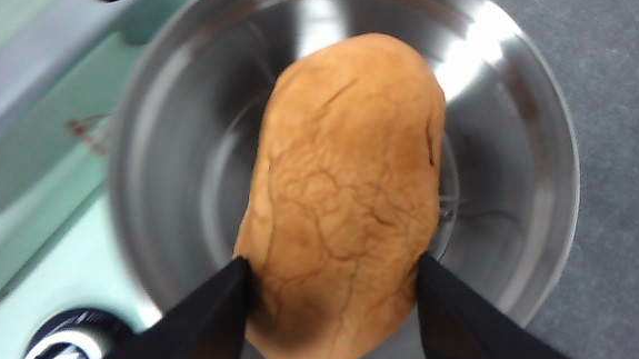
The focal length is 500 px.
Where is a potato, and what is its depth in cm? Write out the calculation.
Pixel: (339, 221)
Edge pixels: (251, 186), (435, 227)
Size in the image = sqrt((435 - 251)^2 + (227 - 186)^2) = 189 px
Physical size ≈ 4.3 cm
Distance from the camera = focal length * physical size / size in the image = 500 * 4.3 / 189 = 11.4 cm
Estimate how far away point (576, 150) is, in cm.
16.8
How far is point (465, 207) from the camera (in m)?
0.209
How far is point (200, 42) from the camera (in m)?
0.184
